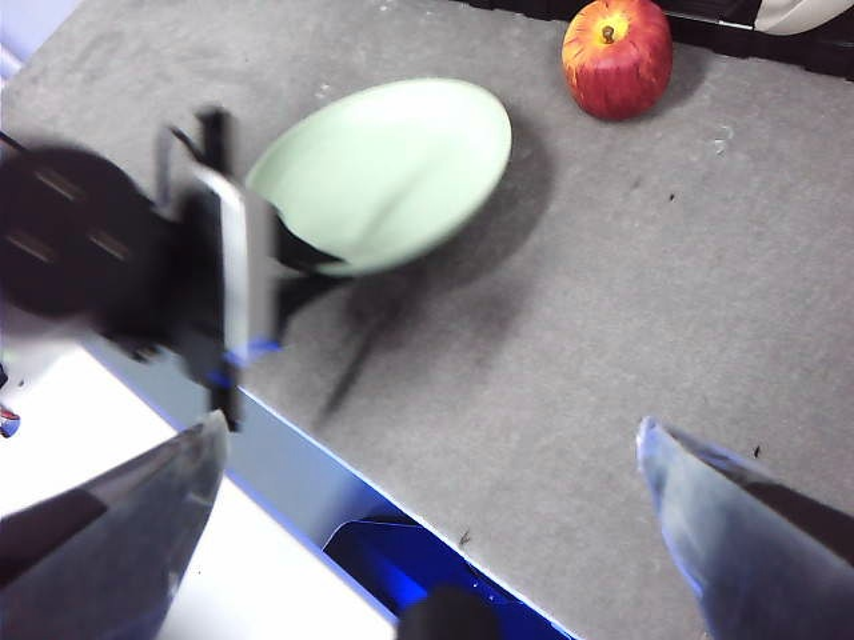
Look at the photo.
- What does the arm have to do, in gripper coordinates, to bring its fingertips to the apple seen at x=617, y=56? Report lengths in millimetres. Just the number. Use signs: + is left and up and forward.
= [-110, 88, 284]
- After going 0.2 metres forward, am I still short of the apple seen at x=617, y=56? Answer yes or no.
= yes
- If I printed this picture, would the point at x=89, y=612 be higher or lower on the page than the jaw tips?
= lower
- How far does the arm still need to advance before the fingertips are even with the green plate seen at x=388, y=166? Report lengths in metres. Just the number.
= 0.357
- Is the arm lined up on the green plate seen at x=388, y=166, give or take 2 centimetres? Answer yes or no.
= no
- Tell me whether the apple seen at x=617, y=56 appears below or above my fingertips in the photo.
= above
